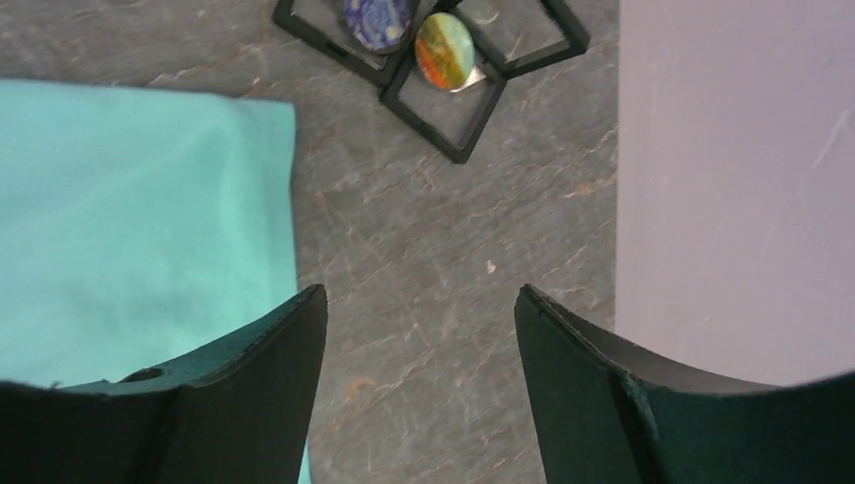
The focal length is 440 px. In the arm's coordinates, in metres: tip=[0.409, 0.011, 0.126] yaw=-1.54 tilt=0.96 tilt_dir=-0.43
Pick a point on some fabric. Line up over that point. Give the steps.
Fabric: at (149, 261)
Spot straight below the gripper: (315, 262)
Error right in the picture ≈ -0.081 m
Error up in the picture ≈ 0.004 m
Picture right, in the arm's axes = (cos(yaw), sin(yaw)) = (cos(-1.54), sin(-1.54)) = (0.031, -1.000)
Picture up, in the arm's axes = (-sin(yaw), cos(yaw)) = (1.000, 0.031)
Move = error right * picture right + error up * picture up = -0.081 * (0.031, -1.000) + 0.004 * (1.000, 0.031) = (0.001, 0.081) m
New position = tip + move = (0.409, 0.011) + (0.001, 0.081) = (0.410, 0.092) m
Length of the move = sqrt(0.001^2 + 0.081^2) = 0.081 m
Lined up already (within 0.02 m)? 0.081 >= 0.02, so no
